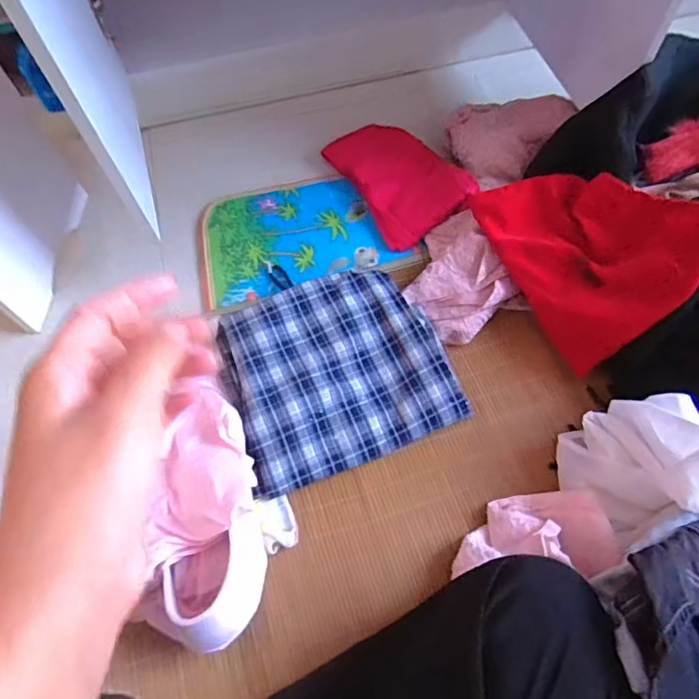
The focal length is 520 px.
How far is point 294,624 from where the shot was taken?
1.807 ft

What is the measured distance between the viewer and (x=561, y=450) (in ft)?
1.988

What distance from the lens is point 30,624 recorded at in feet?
0.479

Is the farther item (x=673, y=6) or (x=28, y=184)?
(x=28, y=184)

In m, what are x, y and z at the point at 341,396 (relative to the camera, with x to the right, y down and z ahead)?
(-0.010, 0.057, 0.628)

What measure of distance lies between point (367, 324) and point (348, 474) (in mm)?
191

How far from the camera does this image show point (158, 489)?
1.946ft

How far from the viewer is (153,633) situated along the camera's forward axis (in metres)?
0.548

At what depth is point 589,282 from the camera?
2.128 ft

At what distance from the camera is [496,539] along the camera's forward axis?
567 mm

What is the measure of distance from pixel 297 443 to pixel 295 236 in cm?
34.0

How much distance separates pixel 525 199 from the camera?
0.699 metres

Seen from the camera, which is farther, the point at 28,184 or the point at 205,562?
the point at 28,184

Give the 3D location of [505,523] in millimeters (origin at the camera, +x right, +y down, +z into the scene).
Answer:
(170, 189, 568)

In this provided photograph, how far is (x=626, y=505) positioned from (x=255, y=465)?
40.5cm

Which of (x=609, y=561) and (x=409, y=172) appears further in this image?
(x=409, y=172)

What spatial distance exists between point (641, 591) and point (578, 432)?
218mm

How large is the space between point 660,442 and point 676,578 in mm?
145

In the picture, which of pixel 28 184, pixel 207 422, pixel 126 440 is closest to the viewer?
pixel 126 440

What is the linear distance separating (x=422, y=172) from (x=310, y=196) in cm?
17.7

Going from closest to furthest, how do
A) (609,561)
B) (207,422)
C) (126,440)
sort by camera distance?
(126,440) < (609,561) < (207,422)

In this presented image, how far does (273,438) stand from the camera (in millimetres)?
594

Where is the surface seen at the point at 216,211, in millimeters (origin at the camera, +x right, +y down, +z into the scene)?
(-211, -219, 827)
